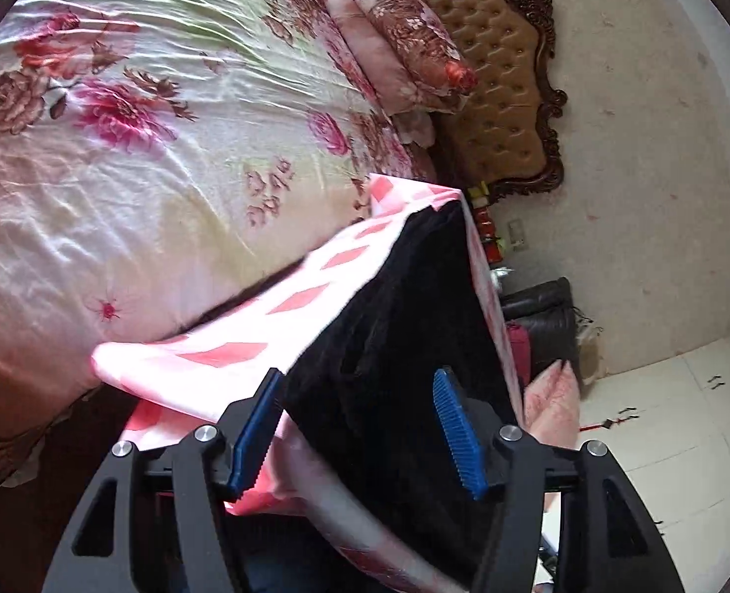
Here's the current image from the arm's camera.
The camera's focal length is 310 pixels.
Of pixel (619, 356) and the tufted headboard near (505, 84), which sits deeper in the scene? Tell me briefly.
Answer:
That's pixel (619, 356).
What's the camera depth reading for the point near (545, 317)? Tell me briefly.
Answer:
It's 1.37 metres away.
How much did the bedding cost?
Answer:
I can't tell its price by looking.
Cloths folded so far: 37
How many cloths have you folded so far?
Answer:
37 cloths.
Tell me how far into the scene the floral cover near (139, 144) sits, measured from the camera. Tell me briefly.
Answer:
I'd estimate 0.25 metres.
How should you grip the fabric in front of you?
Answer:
Pinch an edge gently, without snagging it.
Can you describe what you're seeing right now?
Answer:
I see a bedroom turned on its side, with a flower-patterned bed, a tufted headboard, white cabinets, and a pink-and-white cloth with a black fuzzy side near my gripper.
